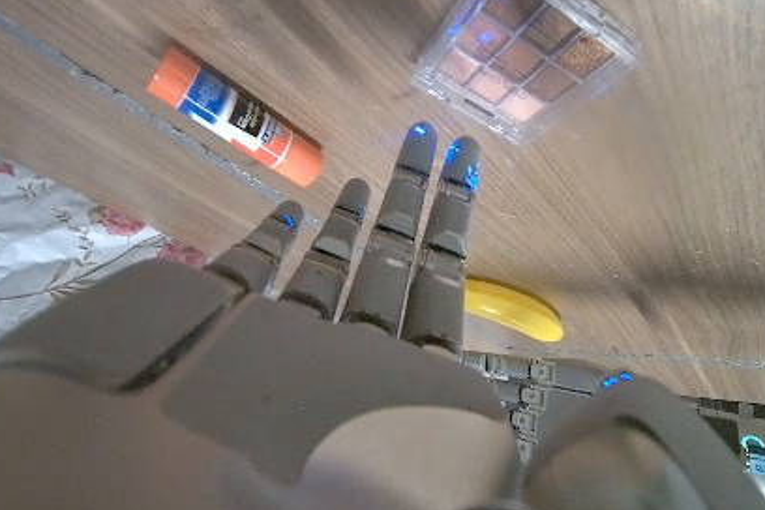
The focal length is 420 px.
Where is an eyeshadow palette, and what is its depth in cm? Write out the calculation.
Pixel: (527, 51)
Opposite edges: (455, 6), (582, 97)
Apparent span = √((582 − 455)² + (97 − 6)²) = 156 px
Real span ≈ 7.1 cm
Depth = focal length × real span ÷ apparent span = 420 × 7.1 ÷ 156 = 19.1 cm
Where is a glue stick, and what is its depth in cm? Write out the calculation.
Pixel: (190, 87)
Opposite edges: (225, 140), (252, 97)
Apparent span = √((252 − 225)² + (140 − 97)²) = 51 px
Real span ≈ 2.9 cm
Depth = focal length × real span ÷ apparent span = 420 × 2.9 ÷ 51 = 23.9 cm
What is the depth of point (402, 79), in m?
0.22
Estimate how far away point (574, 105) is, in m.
0.20
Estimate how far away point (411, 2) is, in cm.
18.0
